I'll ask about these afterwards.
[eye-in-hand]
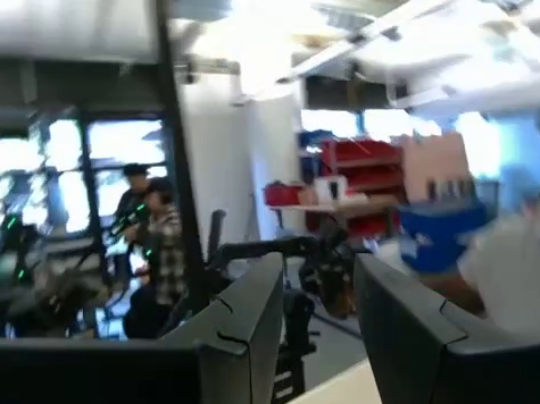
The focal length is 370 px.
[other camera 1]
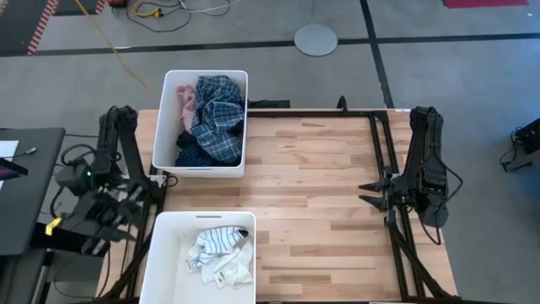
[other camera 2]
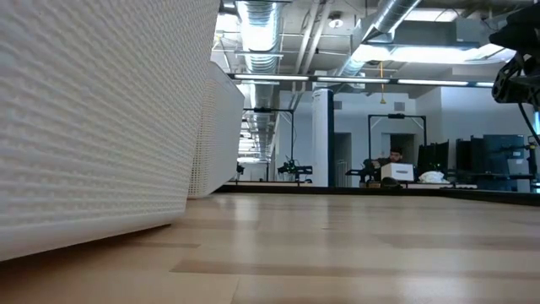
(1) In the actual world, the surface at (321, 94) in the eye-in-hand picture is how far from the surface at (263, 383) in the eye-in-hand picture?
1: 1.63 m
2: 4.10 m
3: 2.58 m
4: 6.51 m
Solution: 2
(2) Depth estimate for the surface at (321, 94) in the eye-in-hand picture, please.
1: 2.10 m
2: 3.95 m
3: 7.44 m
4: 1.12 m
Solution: 2
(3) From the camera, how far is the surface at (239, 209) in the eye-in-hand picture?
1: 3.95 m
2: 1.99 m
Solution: 1
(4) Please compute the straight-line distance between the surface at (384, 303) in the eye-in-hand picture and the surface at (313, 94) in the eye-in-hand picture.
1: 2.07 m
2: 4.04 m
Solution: 2
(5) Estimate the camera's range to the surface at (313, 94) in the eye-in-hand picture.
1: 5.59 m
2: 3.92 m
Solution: 2
